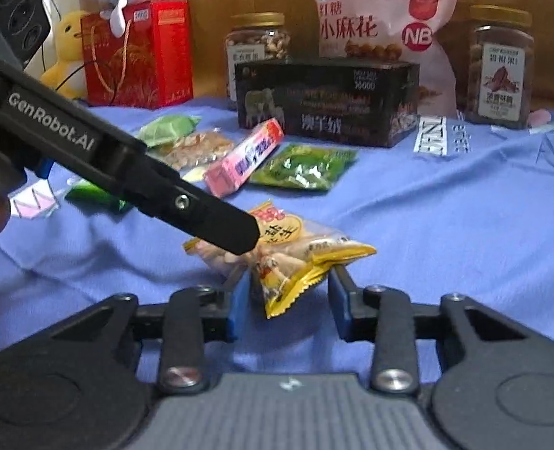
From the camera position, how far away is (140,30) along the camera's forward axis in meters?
0.509

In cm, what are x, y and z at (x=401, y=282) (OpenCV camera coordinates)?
(6.5, 3.1, 18.0)

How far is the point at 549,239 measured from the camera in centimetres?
18.6

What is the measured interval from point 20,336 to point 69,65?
663 mm

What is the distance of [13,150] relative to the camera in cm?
11.3

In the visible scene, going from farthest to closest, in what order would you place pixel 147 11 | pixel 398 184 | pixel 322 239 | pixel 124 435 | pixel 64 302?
pixel 147 11 > pixel 398 184 > pixel 64 302 > pixel 322 239 > pixel 124 435

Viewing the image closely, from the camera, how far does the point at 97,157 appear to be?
0.110m

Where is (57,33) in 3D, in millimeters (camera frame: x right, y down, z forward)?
(-473, -390, 580)

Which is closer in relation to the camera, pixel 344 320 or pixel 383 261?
pixel 344 320

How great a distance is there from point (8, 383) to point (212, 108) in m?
0.551

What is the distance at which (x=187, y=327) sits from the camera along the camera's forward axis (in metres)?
0.077

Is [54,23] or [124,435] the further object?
[54,23]

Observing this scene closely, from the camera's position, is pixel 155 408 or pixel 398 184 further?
pixel 398 184

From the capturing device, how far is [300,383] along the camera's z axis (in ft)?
0.187

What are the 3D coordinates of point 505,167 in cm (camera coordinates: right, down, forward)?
(20.3, -4.6, 27.1)

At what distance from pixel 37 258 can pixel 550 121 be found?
2.009 feet

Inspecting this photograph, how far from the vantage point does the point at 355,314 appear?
94 mm

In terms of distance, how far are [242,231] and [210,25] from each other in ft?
1.943

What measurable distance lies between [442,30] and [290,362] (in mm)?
481

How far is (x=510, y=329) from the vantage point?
0.219ft

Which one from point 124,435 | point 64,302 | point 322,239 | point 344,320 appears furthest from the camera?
point 64,302

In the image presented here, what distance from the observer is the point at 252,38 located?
1.604 ft

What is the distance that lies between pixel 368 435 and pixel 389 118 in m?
0.334
